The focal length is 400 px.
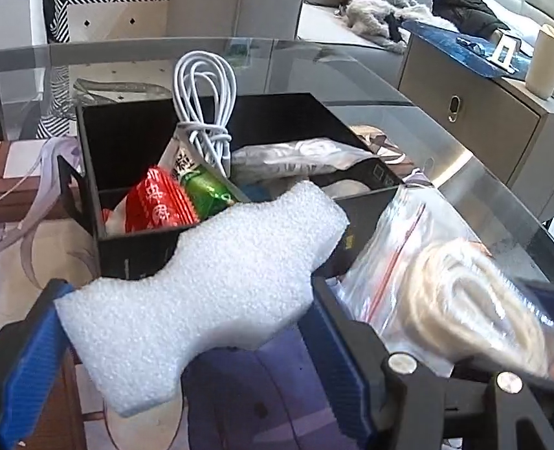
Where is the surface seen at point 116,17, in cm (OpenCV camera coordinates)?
(-63.2, -85.6, 137.4)

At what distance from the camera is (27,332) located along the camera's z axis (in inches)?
3.13

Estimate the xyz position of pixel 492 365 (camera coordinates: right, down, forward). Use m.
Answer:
(0.081, 0.052, 0.124)

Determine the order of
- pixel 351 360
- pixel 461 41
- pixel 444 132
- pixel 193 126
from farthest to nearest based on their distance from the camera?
1. pixel 461 41
2. pixel 444 132
3. pixel 193 126
4. pixel 351 360

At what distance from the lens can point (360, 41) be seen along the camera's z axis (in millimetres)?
1105

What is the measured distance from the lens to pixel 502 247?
0.344 meters

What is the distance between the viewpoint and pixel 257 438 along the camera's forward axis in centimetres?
17.9

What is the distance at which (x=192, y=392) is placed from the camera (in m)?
0.189

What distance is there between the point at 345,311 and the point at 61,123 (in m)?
0.341

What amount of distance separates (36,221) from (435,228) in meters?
0.244

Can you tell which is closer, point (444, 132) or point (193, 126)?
point (193, 126)

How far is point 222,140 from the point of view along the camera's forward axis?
0.808ft

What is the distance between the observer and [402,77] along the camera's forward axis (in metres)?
0.958

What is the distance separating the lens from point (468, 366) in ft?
0.424

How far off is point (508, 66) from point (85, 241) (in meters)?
0.909

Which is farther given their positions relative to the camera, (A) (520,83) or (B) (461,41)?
(B) (461,41)

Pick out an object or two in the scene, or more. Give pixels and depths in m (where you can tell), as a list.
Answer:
- sofa (332,26): 1.149 m
- white cable (204,113)
- black box (360,230): 0.239 m
- patterned chair (114,3): 1.326 m
- low cabinet (502,120): 0.723 m

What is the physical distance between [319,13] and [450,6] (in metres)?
0.713
